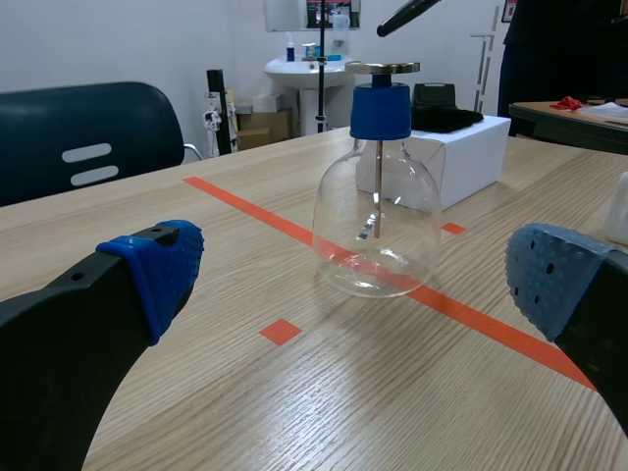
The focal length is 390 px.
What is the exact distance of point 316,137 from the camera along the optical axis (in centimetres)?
71.7

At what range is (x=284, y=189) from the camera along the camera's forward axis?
478 millimetres

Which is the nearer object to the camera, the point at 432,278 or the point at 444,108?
the point at 432,278

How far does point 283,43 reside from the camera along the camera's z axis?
8.840 ft

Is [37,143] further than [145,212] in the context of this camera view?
Yes

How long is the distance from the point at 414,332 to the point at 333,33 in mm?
2771

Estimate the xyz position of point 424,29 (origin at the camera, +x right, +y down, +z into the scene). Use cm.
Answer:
(72.9, -144.9, 260.6)

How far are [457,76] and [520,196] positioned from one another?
105.17 inches

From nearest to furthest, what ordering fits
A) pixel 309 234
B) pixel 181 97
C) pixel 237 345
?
pixel 237 345 → pixel 309 234 → pixel 181 97

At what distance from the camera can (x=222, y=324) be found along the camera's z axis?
25.9 centimetres

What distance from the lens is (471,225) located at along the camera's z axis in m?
0.385

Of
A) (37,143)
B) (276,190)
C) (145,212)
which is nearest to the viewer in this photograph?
(145,212)

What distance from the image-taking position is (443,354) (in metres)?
0.232

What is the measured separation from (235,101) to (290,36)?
0.567 meters

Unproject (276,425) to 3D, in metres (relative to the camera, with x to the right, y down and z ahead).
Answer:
(-0.020, 0.091, 0.192)

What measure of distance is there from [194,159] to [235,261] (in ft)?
6.062

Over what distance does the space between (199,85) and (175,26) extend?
0.347 meters

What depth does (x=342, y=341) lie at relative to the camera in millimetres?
242

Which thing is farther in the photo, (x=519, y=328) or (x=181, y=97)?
(x=181, y=97)

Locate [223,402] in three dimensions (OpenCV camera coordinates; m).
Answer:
(-0.050, 0.085, 0.203)

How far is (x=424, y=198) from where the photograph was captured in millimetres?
250

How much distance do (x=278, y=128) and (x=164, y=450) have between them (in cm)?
263.0

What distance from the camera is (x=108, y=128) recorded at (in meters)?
0.851
